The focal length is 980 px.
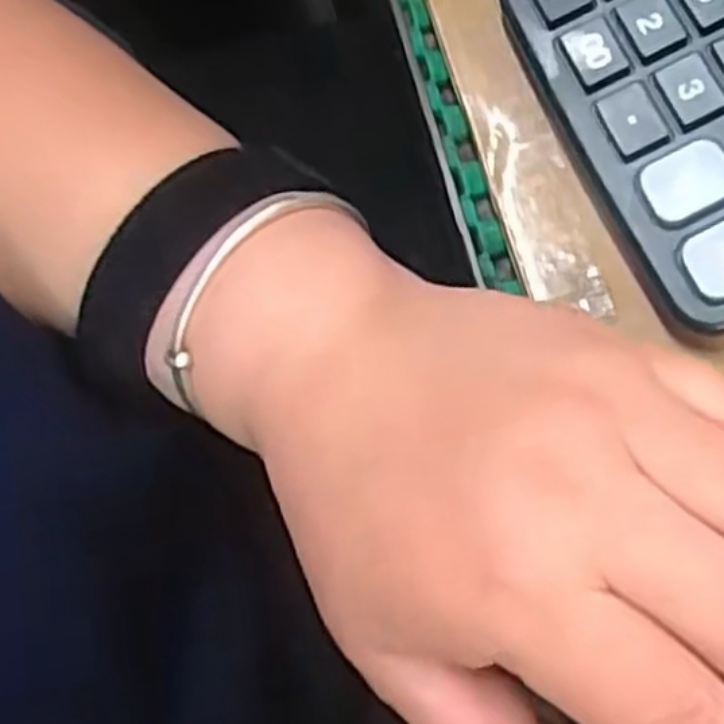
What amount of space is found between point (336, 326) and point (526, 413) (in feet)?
0.171

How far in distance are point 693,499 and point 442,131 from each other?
0.411 ft

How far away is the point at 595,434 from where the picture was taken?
19.6 cm

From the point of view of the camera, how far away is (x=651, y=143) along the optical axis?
9.19 inches

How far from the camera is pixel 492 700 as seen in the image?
21.9 cm

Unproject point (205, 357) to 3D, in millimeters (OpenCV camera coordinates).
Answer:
(-35, -2, 238)

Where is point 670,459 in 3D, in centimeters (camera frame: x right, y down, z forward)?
(6.2, 2.0, 19.4)

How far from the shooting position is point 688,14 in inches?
9.21

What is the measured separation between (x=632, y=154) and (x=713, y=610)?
110 millimetres

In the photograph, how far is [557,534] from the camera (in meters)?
0.187

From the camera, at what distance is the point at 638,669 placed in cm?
18.4

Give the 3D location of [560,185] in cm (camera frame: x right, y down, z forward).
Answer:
(5.3, -4.7, 25.2)

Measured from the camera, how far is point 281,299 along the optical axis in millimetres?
233

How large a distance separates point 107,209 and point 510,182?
0.334 feet

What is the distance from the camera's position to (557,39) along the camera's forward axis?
24.3 cm

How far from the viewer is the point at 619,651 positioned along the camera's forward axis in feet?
0.604
